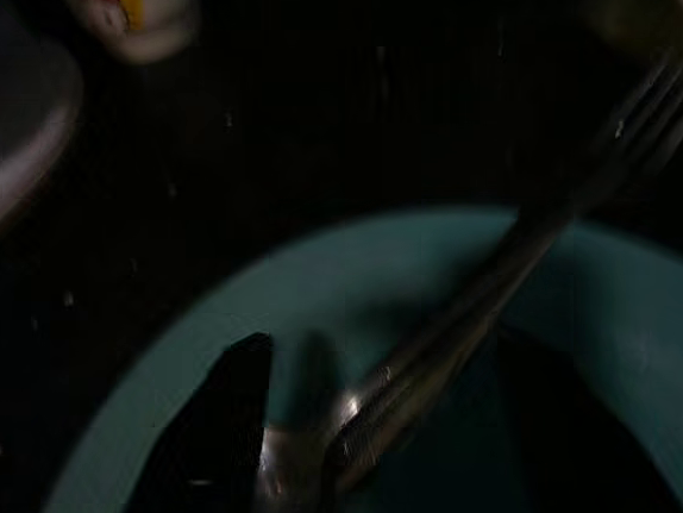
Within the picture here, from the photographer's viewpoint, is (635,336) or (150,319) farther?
(150,319)

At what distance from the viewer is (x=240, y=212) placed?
20.2 centimetres

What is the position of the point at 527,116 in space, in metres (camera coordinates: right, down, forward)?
(0.082, -0.062, 0.210)

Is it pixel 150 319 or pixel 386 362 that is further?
pixel 150 319

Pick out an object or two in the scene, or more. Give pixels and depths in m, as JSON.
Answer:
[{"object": "fork", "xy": [536, 232], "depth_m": 0.148}, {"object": "plate", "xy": [644, 329], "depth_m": 0.129}]

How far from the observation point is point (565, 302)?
13.9cm

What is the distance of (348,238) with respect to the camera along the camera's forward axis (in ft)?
0.528

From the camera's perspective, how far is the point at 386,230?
0.526 feet

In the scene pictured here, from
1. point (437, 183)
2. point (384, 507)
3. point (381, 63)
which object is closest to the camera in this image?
point (384, 507)

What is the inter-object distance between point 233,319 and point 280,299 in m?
0.016

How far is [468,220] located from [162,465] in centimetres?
11.7

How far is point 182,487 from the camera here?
7.0 cm

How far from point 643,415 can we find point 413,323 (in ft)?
0.211

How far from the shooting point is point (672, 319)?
128 millimetres

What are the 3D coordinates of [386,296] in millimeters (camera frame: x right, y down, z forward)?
(14, 13, 150)

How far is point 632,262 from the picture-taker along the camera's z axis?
13.6cm

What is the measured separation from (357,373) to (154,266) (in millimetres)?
101

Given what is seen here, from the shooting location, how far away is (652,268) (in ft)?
0.438
